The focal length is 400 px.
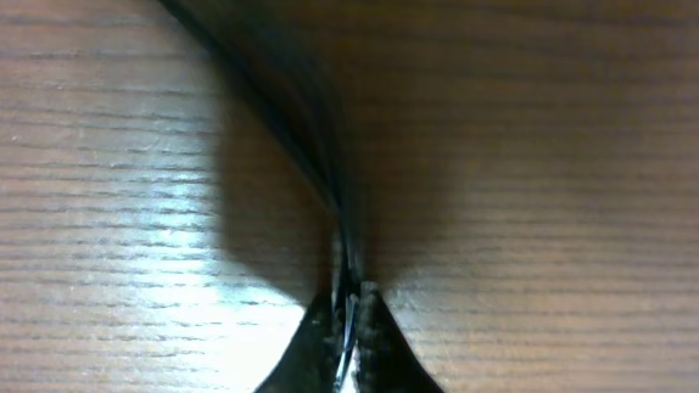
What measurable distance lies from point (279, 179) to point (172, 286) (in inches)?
1.48

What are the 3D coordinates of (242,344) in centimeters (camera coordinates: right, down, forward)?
(-2.7, 3.7, 9.9)

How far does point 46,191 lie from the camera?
0.081m

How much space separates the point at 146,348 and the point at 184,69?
0.229ft

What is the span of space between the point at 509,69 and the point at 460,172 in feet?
0.073

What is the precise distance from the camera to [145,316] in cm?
9.5

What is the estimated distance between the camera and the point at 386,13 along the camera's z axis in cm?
7.3

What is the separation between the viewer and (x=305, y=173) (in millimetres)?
83

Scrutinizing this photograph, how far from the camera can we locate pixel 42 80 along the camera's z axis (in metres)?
0.073

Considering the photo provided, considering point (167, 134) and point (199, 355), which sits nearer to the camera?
point (167, 134)

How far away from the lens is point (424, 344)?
0.103 m

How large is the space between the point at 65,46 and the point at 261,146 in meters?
0.040

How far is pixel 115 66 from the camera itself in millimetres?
73

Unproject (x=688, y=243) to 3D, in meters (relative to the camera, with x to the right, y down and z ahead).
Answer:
(0.080, 0.011, 0.096)

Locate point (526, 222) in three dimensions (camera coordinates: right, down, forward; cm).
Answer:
(4.0, 0.6, 9.1)

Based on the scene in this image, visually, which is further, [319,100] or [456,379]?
[456,379]

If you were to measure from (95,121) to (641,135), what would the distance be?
0.113 meters

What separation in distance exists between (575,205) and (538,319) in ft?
0.103

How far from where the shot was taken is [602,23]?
76 mm

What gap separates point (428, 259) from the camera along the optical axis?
0.305 feet

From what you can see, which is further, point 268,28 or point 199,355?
point 199,355
